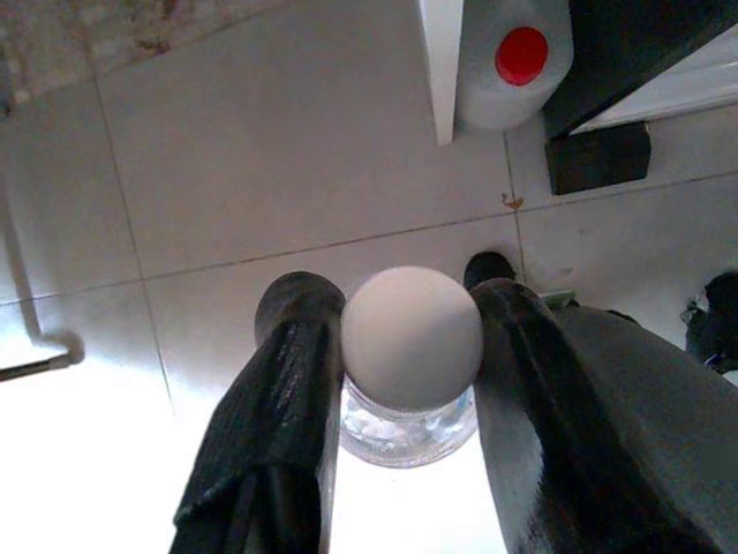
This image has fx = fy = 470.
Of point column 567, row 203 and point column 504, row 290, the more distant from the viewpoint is point column 567, row 203.
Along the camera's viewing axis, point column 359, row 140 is 25in out.
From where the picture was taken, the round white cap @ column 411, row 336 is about 3in away.
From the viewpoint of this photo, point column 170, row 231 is 28in away.
